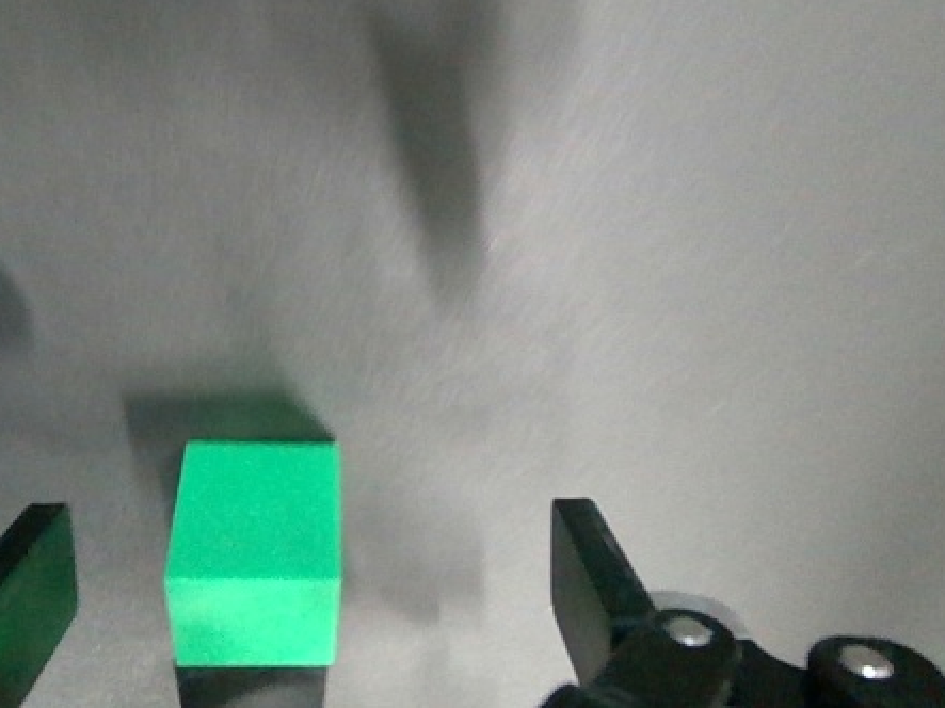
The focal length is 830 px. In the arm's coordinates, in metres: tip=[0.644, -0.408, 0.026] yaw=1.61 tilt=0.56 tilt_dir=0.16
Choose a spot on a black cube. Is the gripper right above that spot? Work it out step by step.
Black cube: at (250, 702)
Where the gripper would land: (315, 556)
Gap right in the picture ≈ -0.017 m
Gap up in the picture ≈ -0.042 m
Picture right, in the arm's axes = (cos(yaw), sin(yaw)) = (cos(1.61), sin(1.61)) = (-0.039, 0.999)
Picture up, in the arm's axes = (-sin(yaw), cos(yaw)) = (-0.999, -0.039)
Move = gap right × picture right + gap up × picture up = -0.017 × (-0.039, 0.999) + (-0.042) × (-0.999, -0.039) = (0.043, -0.015) m
Goal = tip + move = (0.644, -0.408) + (0.043, -0.015) = (0.687, -0.423) m
Length of the move = √(0.043² + (-0.015)²) = 0.046 m
Lined up (within 0.02 m)? 0.046 ≥ 0.02, so no
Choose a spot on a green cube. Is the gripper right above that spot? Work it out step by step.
Green cube: at (257, 578)
Where the gripper would land: (315, 556)
Gap right in the picture ≈ -0.011 m
Gap up in the picture ≈ 0.008 m, ignoring height (the point only appears below the landing spot because of the viewpoint)
Picture right, in the arm's axes = (cos(yaw), sin(yaw)) = (cos(1.61), sin(1.61)) = (-0.039, 0.999)
Picture up, in the arm's axes = (-sin(yaw), cos(yaw)) = (-0.999, -0.039)
Move = gap right × picture right + gap up × picture up = -0.011 × (-0.039, 0.999) + 0.008 × (-0.999, -0.039) = (-0.008, -0.011) m
Goal = tip + move = (0.644, -0.408) + (-0.008, -0.011) = (0.636, -0.419) m
Length of the move = √((-0.008)² + (-0.011)²) = 0.014 m
Lined up (within 0.02 m)? 0.014 < 0.02, so yes
